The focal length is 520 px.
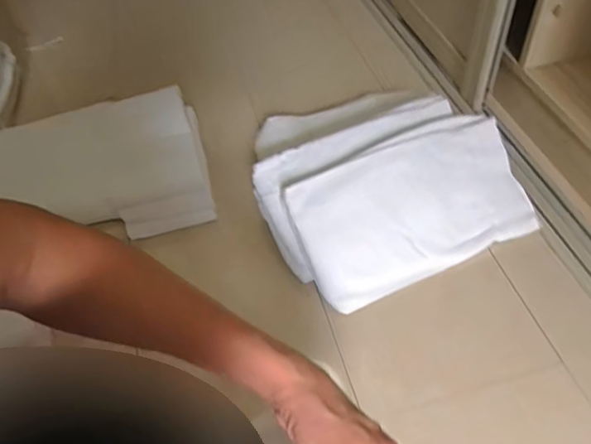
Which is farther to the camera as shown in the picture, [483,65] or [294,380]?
[483,65]

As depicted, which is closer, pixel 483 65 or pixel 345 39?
pixel 483 65

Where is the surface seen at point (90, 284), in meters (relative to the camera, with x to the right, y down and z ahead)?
(-0.139, 0.042, 0.352)

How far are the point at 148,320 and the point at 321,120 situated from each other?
2.096 ft

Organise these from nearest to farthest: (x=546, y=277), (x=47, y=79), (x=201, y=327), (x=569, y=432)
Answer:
(x=201, y=327), (x=569, y=432), (x=546, y=277), (x=47, y=79)

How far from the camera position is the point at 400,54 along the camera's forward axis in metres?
1.32

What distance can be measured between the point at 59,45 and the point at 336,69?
0.70m

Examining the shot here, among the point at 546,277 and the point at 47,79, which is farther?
the point at 47,79

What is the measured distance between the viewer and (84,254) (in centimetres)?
36.2

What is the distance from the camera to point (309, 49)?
137.5 cm

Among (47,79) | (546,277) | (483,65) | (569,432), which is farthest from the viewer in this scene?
(47,79)

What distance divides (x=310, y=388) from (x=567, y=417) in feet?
1.31

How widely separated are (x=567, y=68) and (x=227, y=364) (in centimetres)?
81.3

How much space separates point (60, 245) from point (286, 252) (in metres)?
0.42

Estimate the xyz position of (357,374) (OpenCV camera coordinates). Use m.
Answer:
(0.080, 0.197, 0.671)

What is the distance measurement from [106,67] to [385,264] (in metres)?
0.99

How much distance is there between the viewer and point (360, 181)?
728mm

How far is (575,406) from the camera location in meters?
0.62

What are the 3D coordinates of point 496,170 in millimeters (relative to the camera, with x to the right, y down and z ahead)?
(305, -79, 788)

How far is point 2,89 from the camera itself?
1.05 m

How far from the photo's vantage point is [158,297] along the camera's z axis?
1.192 ft

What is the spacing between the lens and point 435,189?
2.489ft

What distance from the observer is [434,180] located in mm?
759
